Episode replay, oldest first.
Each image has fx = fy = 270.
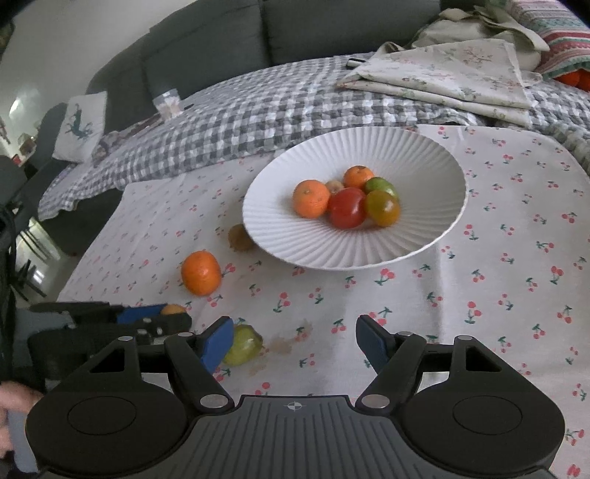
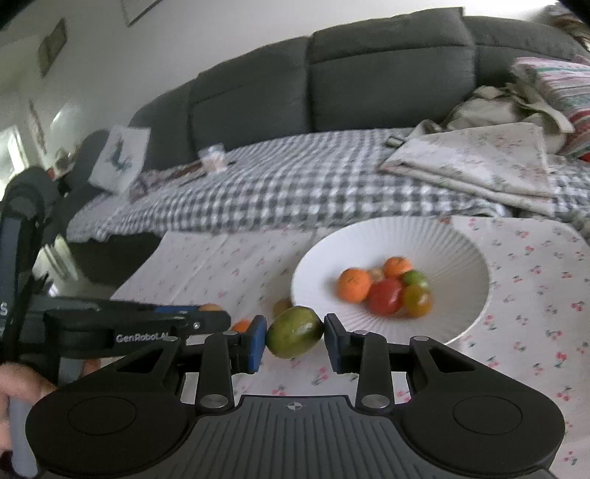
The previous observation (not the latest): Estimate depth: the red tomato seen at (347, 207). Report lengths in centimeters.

23.7cm

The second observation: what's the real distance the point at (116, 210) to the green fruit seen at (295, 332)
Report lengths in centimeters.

105.7cm

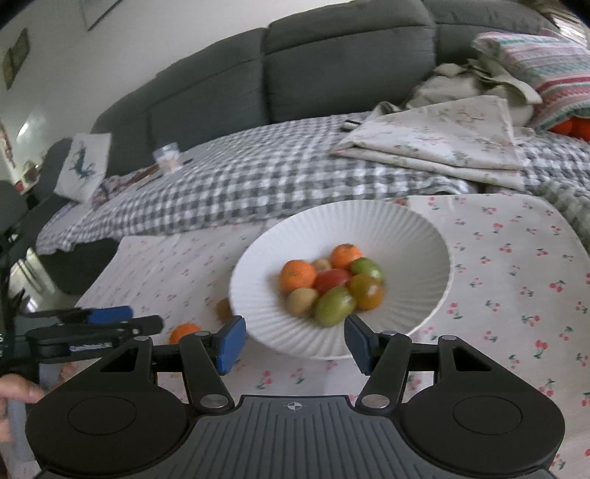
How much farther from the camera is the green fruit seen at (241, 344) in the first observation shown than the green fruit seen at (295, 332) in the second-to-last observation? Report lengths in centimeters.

6.2cm

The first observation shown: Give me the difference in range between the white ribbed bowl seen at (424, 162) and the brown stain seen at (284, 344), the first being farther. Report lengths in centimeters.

4.5cm

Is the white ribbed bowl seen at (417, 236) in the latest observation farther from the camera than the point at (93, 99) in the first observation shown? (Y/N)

N

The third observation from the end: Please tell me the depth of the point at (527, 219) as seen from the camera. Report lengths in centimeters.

18.6cm

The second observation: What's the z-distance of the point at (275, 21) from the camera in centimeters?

89.8cm

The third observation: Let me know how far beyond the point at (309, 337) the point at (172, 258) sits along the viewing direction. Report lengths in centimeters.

22.5cm

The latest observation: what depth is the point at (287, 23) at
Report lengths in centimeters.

73.6cm

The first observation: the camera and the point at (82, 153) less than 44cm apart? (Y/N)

N

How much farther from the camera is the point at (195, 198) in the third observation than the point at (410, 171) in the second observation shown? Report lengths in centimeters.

7.9cm

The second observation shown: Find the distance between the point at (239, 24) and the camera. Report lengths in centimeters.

95.2cm

